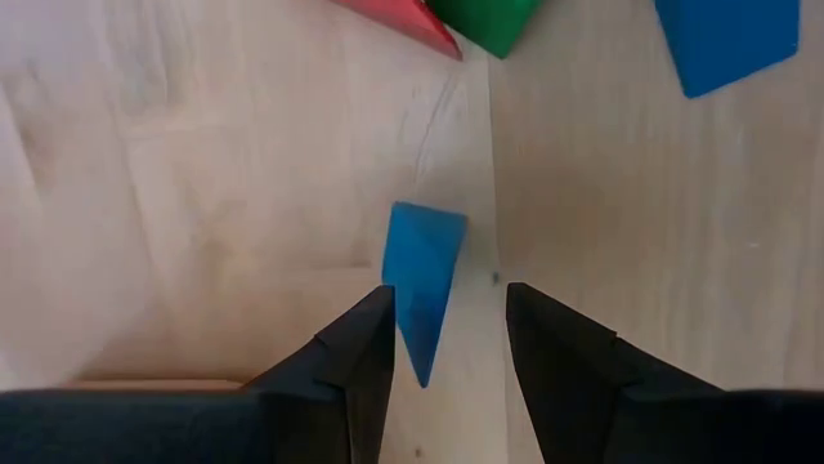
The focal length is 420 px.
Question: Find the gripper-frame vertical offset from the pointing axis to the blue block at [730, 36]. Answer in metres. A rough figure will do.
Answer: up by 0.07

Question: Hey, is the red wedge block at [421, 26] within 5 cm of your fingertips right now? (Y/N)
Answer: N

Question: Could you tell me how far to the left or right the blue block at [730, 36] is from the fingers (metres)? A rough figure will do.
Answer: right by 0.08

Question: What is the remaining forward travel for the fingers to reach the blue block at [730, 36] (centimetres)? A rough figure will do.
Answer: 3

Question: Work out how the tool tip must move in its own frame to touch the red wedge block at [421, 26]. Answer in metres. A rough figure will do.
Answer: left by 0.01 / up by 0.07 / forward by 0.03

